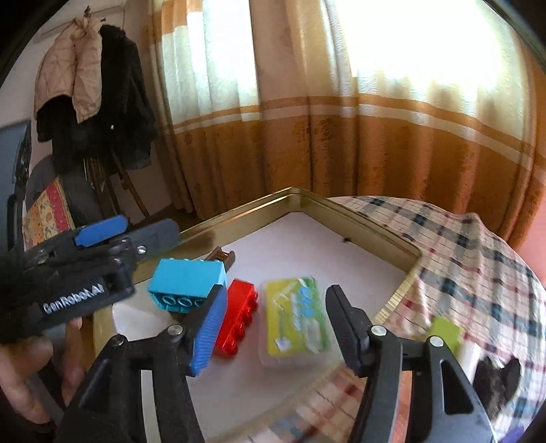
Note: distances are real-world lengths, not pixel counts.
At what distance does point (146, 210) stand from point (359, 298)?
1346mm

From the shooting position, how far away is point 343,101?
49.9 centimetres

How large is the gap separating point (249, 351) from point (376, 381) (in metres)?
0.13

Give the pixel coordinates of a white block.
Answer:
(471, 354)

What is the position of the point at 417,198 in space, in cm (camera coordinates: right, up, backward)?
(41.1, 10.5, -50.3)

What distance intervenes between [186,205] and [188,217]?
0.09 m

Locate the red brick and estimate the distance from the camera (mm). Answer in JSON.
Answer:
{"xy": [239, 317], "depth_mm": 150}

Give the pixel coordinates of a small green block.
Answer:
(445,331)

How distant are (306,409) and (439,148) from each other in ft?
2.08

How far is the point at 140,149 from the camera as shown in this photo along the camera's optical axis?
3.133 ft

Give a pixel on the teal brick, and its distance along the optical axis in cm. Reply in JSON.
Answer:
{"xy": [188, 283], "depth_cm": 15.6}

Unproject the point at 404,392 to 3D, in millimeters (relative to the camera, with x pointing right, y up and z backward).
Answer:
(95, -116, -98)

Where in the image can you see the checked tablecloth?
[478, 273]

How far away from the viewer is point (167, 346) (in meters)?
0.06

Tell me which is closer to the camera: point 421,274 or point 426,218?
point 421,274

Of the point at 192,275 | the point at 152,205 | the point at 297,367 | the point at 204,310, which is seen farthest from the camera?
the point at 152,205

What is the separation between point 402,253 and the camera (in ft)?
0.62

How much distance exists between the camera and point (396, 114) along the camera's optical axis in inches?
17.57

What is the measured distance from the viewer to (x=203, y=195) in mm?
1312

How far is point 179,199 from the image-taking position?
61.72 inches

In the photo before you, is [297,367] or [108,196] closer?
[297,367]

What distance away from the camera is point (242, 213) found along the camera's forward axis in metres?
0.26

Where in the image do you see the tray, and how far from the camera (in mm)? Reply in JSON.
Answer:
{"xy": [358, 218], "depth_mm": 227}
